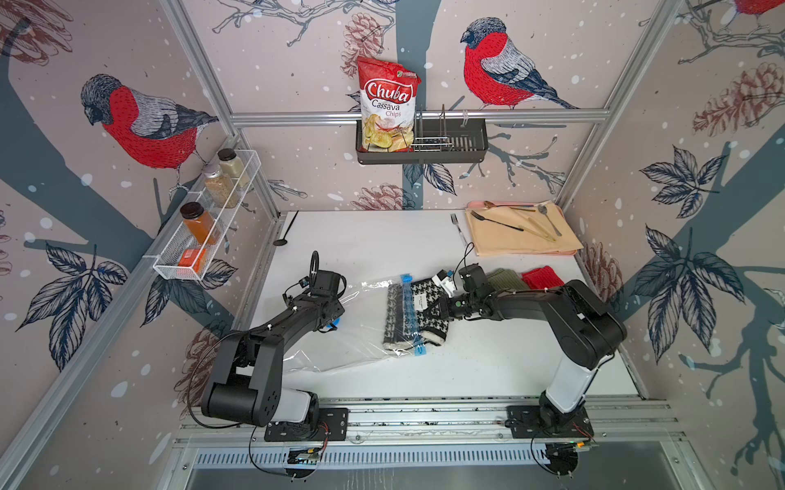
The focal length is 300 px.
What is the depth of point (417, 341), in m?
0.840
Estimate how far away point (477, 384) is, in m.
0.834
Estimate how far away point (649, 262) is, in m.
0.824
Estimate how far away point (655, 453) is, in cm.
71.9
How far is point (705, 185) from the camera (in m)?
0.668
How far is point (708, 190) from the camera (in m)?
0.661
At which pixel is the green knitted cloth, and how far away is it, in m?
(505, 281), 0.967 m
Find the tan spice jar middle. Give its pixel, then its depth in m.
(222, 191), 0.770 m
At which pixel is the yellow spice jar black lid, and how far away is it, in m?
(227, 158), 0.810 m
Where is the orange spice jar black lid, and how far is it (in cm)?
(203, 228), 68.8 cm
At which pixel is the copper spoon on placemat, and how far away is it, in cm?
(490, 205), 124.0 cm
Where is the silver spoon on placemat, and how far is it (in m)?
(542, 208), 1.228 m
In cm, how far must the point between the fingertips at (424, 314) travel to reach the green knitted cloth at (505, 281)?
29.1
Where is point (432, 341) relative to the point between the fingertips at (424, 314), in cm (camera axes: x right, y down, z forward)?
1.7, 5.4, -7.9
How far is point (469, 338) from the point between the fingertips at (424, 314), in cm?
15.1
